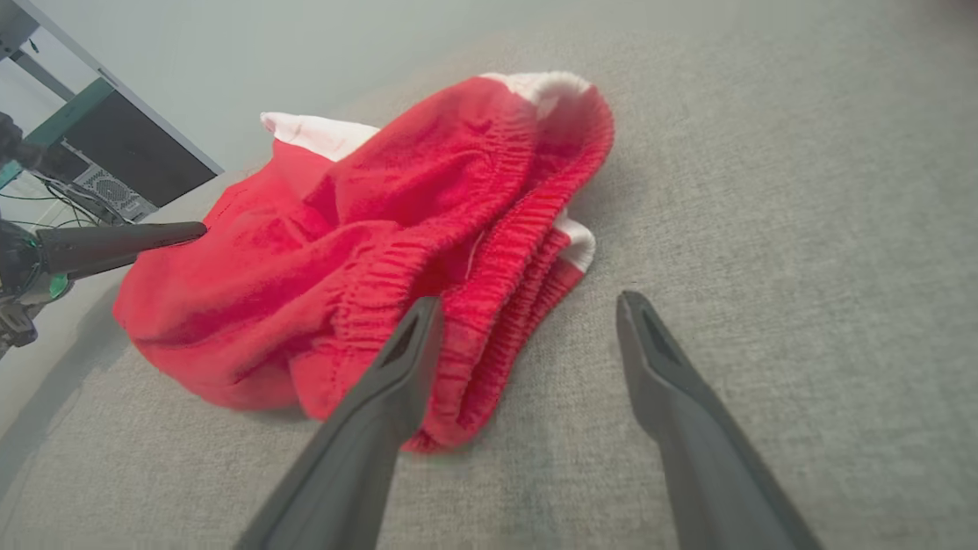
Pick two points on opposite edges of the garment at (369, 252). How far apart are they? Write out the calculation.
Actual size ≈ 13.9 cm
Edges: (268, 407), (485, 75)
Size in pixels = √((485 - 268)² + (407 - 75)²) = 397 px
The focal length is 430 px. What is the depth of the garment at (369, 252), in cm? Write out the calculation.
Depth = focal length × actual size / size in pixels = 430 × 13.9 / 397 = 15.1 cm
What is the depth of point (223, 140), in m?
0.818
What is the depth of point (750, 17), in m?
0.185
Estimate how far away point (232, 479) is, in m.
0.162
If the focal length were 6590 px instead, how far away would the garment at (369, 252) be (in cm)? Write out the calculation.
Depth = focal length × actual size / size in pixels = 6590 × 13.9 / 397 = 230.7 cm
